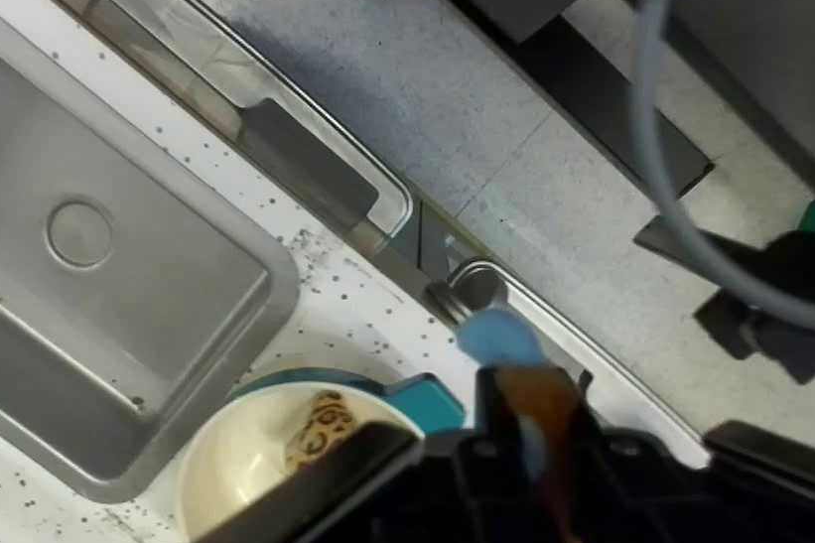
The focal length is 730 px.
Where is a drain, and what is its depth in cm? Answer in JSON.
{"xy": [81, 231], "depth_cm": 44.3}
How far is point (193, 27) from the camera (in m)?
0.449
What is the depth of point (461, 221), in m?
0.934
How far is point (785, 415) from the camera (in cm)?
98.7
